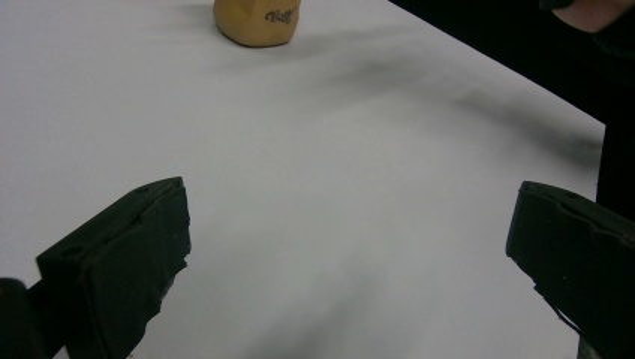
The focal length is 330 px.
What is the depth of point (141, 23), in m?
0.293
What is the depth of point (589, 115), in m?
0.467
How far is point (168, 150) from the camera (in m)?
0.201
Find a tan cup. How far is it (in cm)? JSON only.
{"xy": [256, 23], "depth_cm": 30.0}
